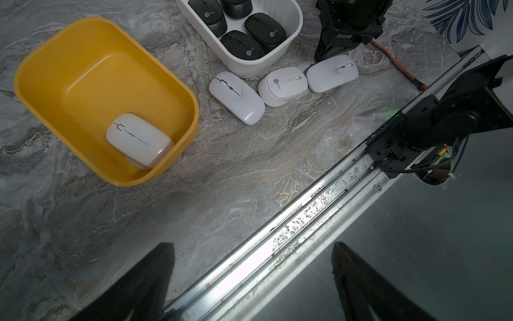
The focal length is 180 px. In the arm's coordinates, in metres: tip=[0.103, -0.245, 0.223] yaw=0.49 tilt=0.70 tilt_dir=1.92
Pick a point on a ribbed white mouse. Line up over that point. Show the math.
Ribbed white mouse: pixel (283, 86)
Where the gripper would land: (238, 215)
Offset right in the image ≈ 0.078 m
Offset up in the image ≈ 0.211 m
Image right, in the arm's axes = (cos(yaw), sin(yaw)) = (cos(0.49), sin(0.49)) = (0.882, 0.471)
Image up, in the arm's axes = (-sin(yaw), cos(yaw)) = (-0.471, 0.882)
Move = offset right * image right + offset up * image up = 0.078 * (0.882, 0.471) + 0.211 * (-0.471, 0.882) = (-0.031, 0.223) m
Goal = tip + move = (0.103, -0.245) + (-0.031, 0.223) = (0.072, -0.022) m
Distance to move = sqrt((-0.031)^2 + 0.223^2) = 0.225 m
Lined up to begin with (within 0.02 m)? 0.225 >= 0.02, so no
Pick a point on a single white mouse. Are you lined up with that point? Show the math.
Single white mouse: pixel (138, 138)
Where the gripper would land: (238, 215)
Offset right in the image ≈ -0.158 m
Offset up in the image ≈ 0.112 m
Image right, in the arm's axes = (cos(yaw), sin(yaw)) = (cos(0.49), sin(0.49)) = (0.882, 0.471)
Image up, in the arm's axes = (-sin(yaw), cos(yaw)) = (-0.471, 0.882)
Move = offset right * image right + offset up * image up = -0.158 * (0.882, 0.471) + 0.112 * (-0.471, 0.882) = (-0.192, 0.024) m
Goal = tip + move = (0.103, -0.245) + (-0.192, 0.024) = (-0.089, -0.221) m
Distance to move = sqrt((-0.192)^2 + 0.024^2) = 0.193 m
Lined up (within 0.02 m)? 0.193 >= 0.02, so no
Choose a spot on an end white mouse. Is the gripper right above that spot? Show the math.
End white mouse: pixel (332, 72)
Where the gripper would land: (238, 215)
Offset right in the image ≈ 0.183 m
Offset up in the image ≈ 0.255 m
Image right, in the arm's axes = (cos(yaw), sin(yaw)) = (cos(0.49), sin(0.49)) = (0.882, 0.471)
Image up, in the arm's axes = (-sin(yaw), cos(yaw)) = (-0.471, 0.882)
Move = offset right * image right + offset up * image up = 0.183 * (0.882, 0.471) + 0.255 * (-0.471, 0.882) = (0.041, 0.311) m
Goal = tip + move = (0.103, -0.245) + (0.041, 0.311) = (0.144, 0.066) m
Distance to move = sqrt(0.041^2 + 0.311^2) = 0.314 m
Lined up (within 0.02 m)? 0.314 >= 0.02, so no
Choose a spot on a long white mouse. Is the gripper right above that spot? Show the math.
Long white mouse: pixel (236, 97)
Where the gripper would land: (238, 215)
Offset right in the image ≈ -0.008 m
Offset up in the image ≈ 0.190 m
Image right, in the arm's axes = (cos(yaw), sin(yaw)) = (cos(0.49), sin(0.49)) = (0.882, 0.471)
Image up, in the arm's axes = (-sin(yaw), cos(yaw)) = (-0.471, 0.882)
Move = offset right * image right + offset up * image up = -0.008 * (0.882, 0.471) + 0.190 * (-0.471, 0.882) = (-0.097, 0.164) m
Goal = tip + move = (0.103, -0.245) + (-0.097, 0.164) = (0.006, -0.081) m
Distance to move = sqrt((-0.097)^2 + 0.164^2) = 0.191 m
Lined up (within 0.02 m)? 0.191 >= 0.02, so no
